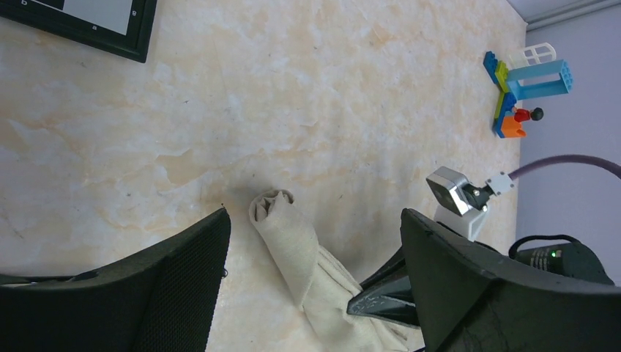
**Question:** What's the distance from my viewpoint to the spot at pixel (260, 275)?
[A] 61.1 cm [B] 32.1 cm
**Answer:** [B] 32.1 cm

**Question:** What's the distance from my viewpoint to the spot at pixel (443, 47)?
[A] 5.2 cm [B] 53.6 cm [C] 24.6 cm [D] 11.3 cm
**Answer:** [B] 53.6 cm

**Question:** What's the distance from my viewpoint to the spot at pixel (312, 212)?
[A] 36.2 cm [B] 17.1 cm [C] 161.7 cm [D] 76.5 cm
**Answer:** [A] 36.2 cm

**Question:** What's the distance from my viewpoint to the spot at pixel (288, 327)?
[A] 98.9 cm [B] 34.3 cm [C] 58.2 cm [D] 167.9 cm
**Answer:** [B] 34.3 cm

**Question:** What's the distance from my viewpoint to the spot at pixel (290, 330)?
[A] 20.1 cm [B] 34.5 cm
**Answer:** [B] 34.5 cm

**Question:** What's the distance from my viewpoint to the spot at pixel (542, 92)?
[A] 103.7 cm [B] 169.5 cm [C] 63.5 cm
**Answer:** [C] 63.5 cm

